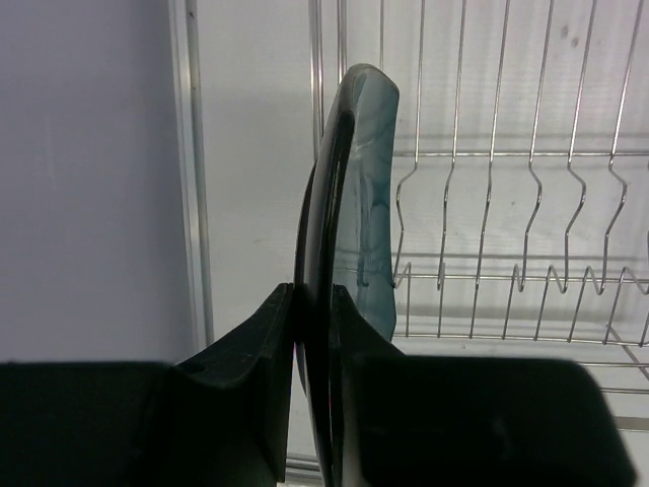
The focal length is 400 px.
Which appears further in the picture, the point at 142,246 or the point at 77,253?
the point at 142,246

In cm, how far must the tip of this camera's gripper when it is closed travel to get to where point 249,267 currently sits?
26.1

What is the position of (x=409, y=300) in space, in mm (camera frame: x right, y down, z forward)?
(80, 51, 388)

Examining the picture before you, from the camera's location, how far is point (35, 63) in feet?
0.802

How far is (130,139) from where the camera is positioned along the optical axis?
337 millimetres

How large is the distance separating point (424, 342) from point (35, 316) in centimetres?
33.2

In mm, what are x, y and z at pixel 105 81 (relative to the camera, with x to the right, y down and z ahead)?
(-172, -130, 304)

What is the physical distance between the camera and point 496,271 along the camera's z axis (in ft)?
1.212

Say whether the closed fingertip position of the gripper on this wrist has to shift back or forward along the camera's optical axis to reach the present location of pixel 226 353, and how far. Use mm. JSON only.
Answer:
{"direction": "back", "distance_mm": 66}

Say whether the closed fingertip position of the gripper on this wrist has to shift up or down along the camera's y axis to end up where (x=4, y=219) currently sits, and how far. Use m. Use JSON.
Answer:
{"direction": "up", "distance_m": 0.034}

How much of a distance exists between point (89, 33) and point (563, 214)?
40.5 cm

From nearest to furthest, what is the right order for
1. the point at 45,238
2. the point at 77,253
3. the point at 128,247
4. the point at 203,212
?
the point at 45,238, the point at 77,253, the point at 128,247, the point at 203,212

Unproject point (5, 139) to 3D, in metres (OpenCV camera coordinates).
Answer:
(-0.188, -0.064, 0.229)

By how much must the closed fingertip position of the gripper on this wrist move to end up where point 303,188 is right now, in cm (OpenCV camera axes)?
(-1.6, -7.2, 21.6)

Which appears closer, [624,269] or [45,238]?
[45,238]

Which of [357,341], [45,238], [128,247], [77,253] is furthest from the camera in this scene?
[128,247]

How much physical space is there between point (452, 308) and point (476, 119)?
6.98 inches

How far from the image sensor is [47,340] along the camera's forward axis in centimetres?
27.3

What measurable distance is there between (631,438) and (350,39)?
488 mm

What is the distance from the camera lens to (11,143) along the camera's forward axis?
233mm

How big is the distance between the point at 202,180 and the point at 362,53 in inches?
7.19

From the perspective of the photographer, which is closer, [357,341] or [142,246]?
[357,341]

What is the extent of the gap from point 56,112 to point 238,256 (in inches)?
7.55

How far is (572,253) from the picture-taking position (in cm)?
35.6

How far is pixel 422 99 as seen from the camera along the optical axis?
1.073ft

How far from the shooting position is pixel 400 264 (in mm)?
378

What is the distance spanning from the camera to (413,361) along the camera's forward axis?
34 mm
